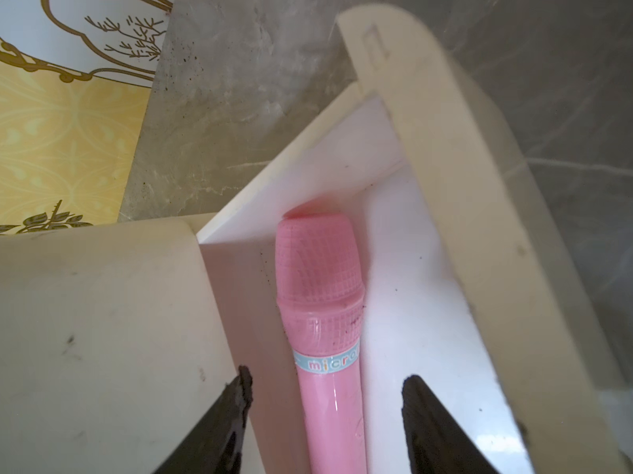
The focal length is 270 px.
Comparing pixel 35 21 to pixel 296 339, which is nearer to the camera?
pixel 296 339

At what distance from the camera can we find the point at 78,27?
0.913 feet

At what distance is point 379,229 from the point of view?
15.0 centimetres

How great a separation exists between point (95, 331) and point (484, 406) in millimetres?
170

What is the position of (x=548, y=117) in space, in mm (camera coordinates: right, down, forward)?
(86, -41, 98)

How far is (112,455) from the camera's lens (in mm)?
93

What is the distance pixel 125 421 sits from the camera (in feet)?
0.32

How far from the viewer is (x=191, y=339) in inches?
4.76

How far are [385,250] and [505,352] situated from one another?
99mm

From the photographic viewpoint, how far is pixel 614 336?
3.72 inches

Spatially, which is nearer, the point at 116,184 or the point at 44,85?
the point at 44,85

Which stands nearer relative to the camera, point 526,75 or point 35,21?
point 526,75

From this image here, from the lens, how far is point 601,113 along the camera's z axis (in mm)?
89

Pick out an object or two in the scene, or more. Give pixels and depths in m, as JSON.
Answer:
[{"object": "pink microphone", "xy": [320, 286], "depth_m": 0.133}]

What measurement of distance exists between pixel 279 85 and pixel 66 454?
200 mm

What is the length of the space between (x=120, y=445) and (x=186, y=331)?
0.04 meters

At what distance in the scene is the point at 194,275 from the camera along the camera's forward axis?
131mm

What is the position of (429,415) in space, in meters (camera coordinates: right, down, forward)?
(0.031, 0.046, 0.072)
